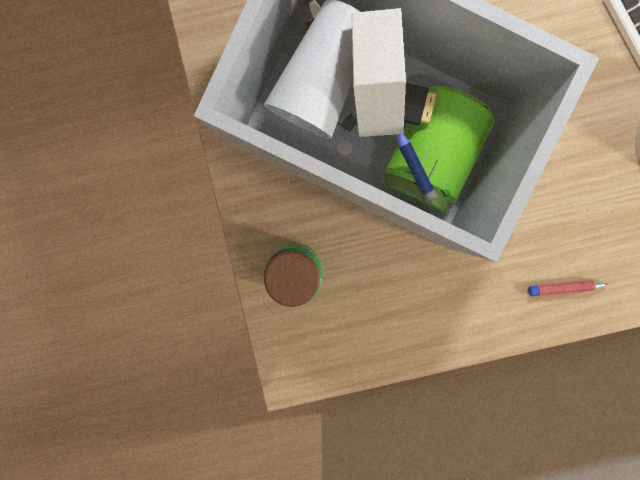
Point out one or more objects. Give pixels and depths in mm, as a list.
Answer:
- marker [416, 168]: 523 mm
- plug [418, 104]: 533 mm

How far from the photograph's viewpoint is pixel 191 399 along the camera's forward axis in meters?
1.59

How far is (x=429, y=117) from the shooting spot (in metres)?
0.54

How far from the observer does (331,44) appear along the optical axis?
47.8 cm

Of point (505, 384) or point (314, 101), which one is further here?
point (505, 384)

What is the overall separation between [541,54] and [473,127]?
3.81 inches

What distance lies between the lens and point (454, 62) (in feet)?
1.88

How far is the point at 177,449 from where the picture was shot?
1597mm

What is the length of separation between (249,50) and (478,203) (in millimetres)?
284

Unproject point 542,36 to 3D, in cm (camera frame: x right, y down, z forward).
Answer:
(19.5, -17.8, 45.0)

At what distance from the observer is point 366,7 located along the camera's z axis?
540 millimetres

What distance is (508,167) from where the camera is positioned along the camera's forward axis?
51.1cm

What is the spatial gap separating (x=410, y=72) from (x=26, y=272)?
1.42 meters

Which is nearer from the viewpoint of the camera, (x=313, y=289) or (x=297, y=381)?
(x=313, y=289)

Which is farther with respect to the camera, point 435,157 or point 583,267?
point 583,267

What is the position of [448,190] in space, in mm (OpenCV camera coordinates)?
(136, -53, 544)

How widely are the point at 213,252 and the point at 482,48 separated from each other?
1186 millimetres

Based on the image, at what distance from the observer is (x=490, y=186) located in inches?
21.24
